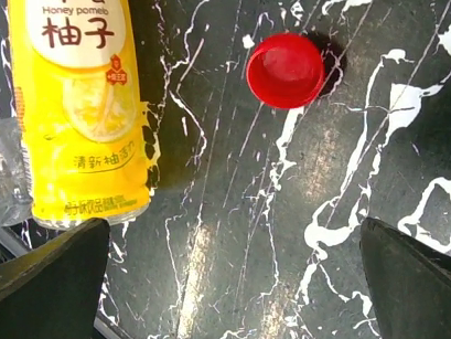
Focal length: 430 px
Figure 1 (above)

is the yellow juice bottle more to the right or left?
left
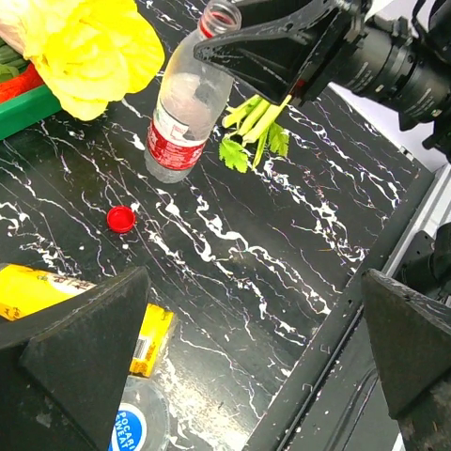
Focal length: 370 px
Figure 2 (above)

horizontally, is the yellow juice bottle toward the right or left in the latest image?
left
